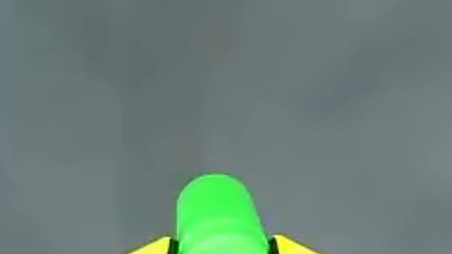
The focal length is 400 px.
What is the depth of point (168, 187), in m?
0.20
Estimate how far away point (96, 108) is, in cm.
20.2
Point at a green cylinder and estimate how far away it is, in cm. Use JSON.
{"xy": [219, 238], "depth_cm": 9.8}
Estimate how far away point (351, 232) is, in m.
0.21
